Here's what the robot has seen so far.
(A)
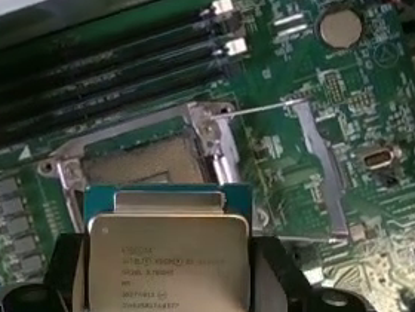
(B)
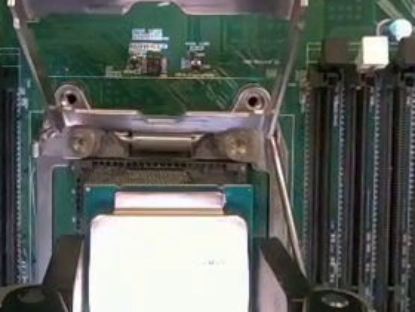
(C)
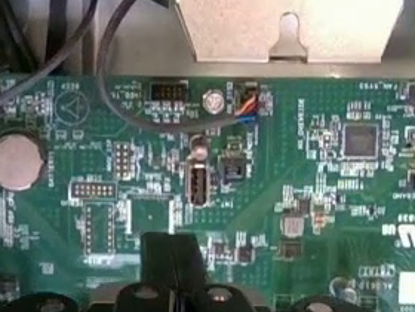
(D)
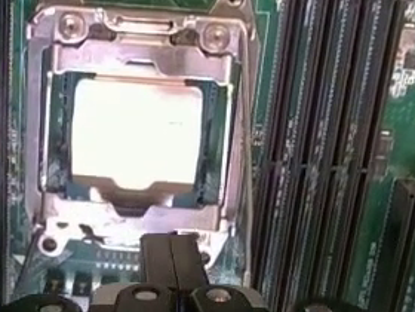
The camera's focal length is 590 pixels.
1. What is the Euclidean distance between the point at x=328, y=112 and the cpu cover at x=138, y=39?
6.7 cm
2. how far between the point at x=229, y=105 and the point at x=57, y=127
5.7 cm
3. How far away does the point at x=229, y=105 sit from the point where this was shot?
19.4 cm
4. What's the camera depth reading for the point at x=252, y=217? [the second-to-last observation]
21.7 cm
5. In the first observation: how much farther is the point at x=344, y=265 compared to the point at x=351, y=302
20.2 cm
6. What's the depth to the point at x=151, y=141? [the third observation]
20.8 cm
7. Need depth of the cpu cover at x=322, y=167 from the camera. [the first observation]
30.0 cm
